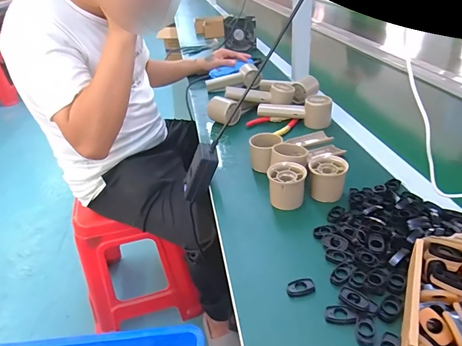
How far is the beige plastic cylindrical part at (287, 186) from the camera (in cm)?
52.5
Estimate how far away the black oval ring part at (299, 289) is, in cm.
40.1
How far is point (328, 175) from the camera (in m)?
0.511
